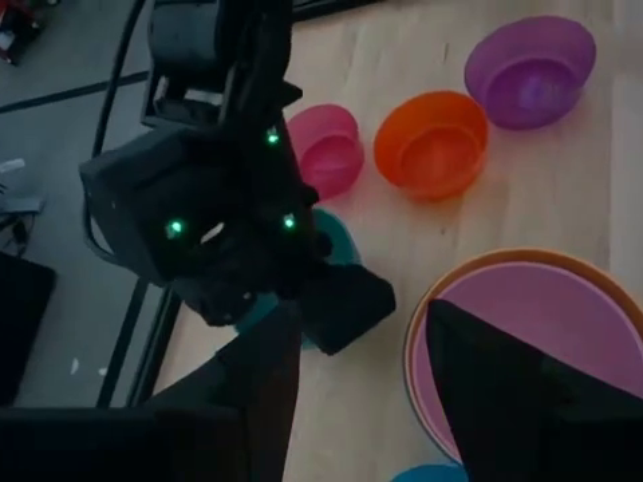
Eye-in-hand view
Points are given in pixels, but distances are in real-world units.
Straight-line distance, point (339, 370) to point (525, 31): 411 mm.
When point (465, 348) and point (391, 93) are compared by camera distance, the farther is point (391, 93).
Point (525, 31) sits 461 mm from the camera.
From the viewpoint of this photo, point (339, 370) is 443 mm away.
